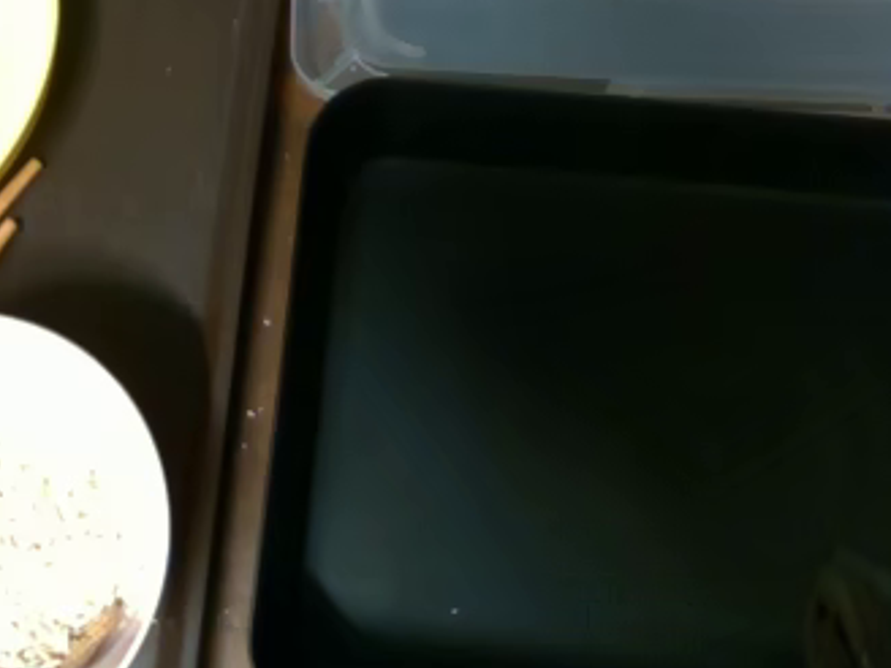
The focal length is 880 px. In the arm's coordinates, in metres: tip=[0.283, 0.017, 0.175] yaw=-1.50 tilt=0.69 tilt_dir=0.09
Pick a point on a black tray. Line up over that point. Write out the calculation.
Black tray: pixel (688, 422)
Where the gripper would land: (365, 572)
Gap right in the image ≈ 0.103 m
Gap up in the image ≈ 0.047 m
Image right, in the arm's axes = (cos(yaw), sin(yaw)) = (cos(-1.50), sin(-1.50)) = (0.071, -0.997)
Image up, in the arm's axes = (-sin(yaw), cos(yaw)) = (0.997, 0.071)
Move = gap right × image right + gap up × image up = 0.103 × (0.071, -0.997) + 0.047 × (0.997, 0.071) = (0.054, -0.099) m
New position = tip + move = (0.283, 0.017) + (0.054, -0.099) = (0.337, -0.082) m
Distance to move = √(0.054² + (-0.099)²) = 0.113 m
Lined up already (within 0.02 m)? 0.113 ≥ 0.02, so no
